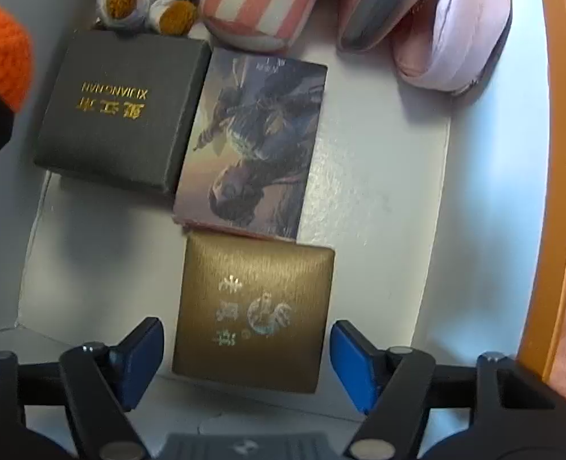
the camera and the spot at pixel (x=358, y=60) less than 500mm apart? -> yes
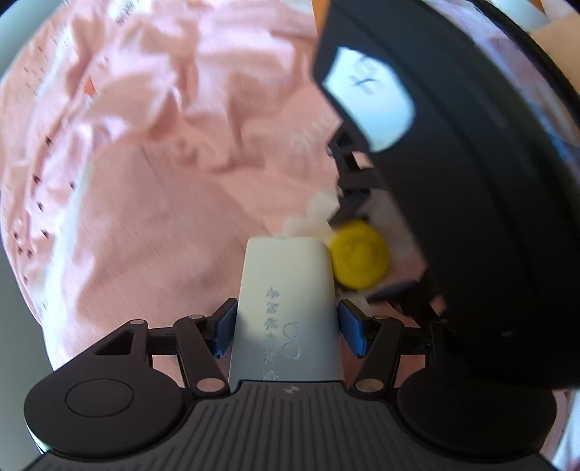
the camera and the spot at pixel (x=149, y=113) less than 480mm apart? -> yes
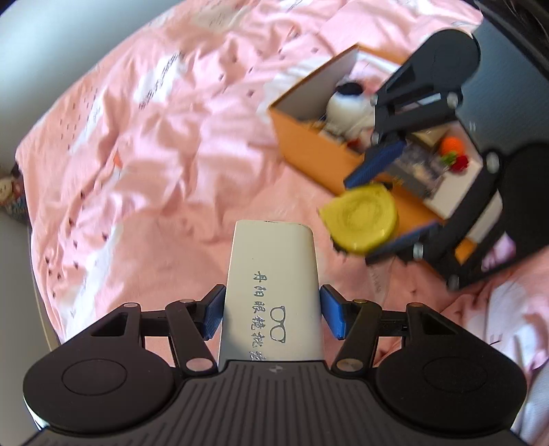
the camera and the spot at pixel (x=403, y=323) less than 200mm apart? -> yes
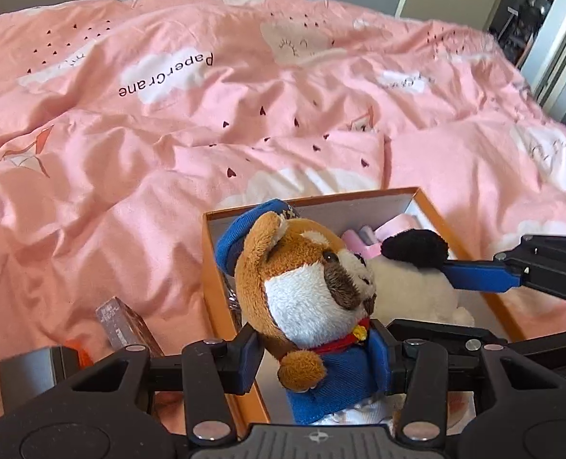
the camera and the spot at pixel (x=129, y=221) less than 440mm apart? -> yes
